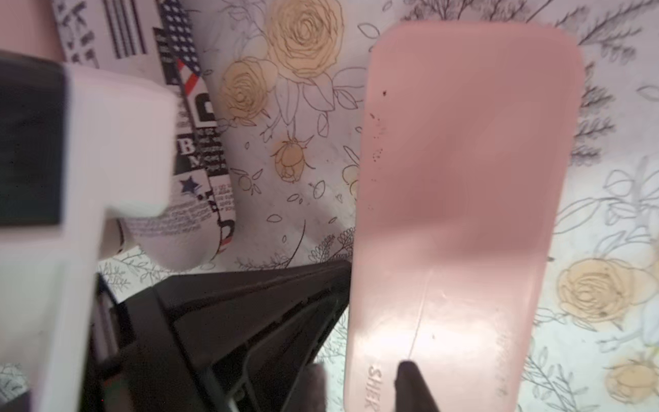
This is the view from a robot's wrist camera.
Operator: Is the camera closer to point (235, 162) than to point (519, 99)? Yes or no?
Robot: No.
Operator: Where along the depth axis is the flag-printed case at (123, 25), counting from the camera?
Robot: Roughly 15.6 centimeters.
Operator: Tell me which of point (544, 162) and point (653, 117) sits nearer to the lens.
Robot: Point (544, 162).
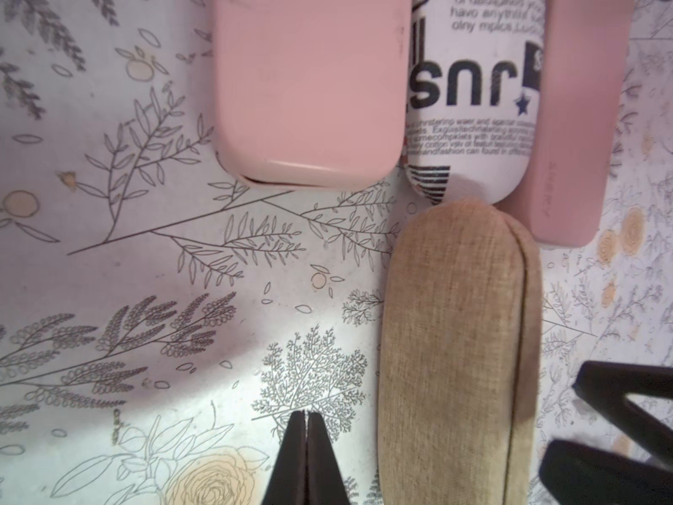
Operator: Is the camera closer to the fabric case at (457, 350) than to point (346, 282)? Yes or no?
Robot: Yes.
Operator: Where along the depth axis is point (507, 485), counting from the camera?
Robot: Roughly 10.9 centimeters.
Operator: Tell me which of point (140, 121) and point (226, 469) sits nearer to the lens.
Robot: Point (140, 121).
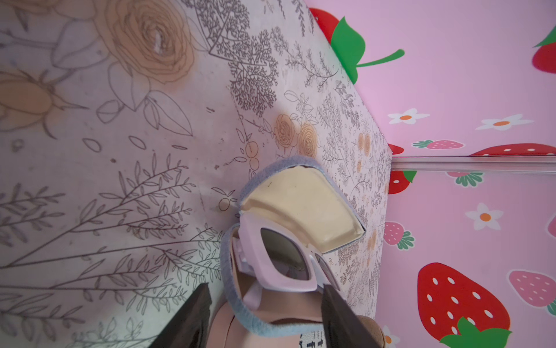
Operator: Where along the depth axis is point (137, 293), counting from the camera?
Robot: Roughly 9.1 centimeters.
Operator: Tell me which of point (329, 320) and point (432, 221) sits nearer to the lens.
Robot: Point (329, 320).
